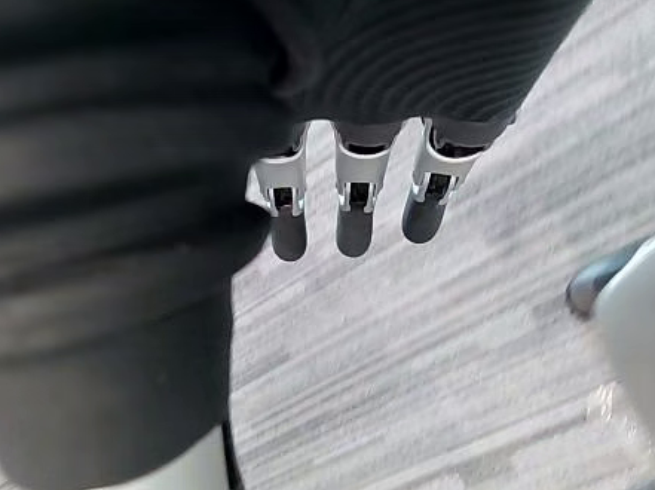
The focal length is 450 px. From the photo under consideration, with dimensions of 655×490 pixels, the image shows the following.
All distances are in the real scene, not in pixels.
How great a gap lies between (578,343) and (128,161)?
580mm

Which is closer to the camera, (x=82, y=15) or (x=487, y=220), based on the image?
(x=82, y=15)

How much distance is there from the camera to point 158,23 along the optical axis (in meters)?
0.044

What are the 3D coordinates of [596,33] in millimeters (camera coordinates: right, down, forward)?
(303, -238, 523)

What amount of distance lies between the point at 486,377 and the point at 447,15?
56.1cm

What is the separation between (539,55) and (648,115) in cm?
54.0

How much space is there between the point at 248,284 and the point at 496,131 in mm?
613

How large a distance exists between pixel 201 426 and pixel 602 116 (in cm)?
58.7

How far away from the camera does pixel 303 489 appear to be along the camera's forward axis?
0.654 metres

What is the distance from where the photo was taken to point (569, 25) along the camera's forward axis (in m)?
0.075

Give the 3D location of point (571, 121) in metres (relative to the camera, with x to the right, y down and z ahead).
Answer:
(0.280, -0.142, 0.529)

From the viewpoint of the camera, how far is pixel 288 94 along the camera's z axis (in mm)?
61

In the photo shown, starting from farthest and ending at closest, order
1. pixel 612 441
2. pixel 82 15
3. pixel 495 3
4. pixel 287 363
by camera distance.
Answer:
pixel 287 363 → pixel 612 441 → pixel 495 3 → pixel 82 15

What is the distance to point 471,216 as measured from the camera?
0.567 m

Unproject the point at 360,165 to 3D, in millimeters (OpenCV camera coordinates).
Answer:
(10, -25, 144)

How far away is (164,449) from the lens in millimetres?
59

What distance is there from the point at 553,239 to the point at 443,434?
28.1 centimetres

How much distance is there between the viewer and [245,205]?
6.1 cm

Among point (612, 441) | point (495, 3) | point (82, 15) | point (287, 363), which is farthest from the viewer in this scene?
point (287, 363)

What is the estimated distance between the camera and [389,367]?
604 millimetres

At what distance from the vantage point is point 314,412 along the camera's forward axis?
648mm

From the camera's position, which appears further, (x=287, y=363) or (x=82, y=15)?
(x=287, y=363)
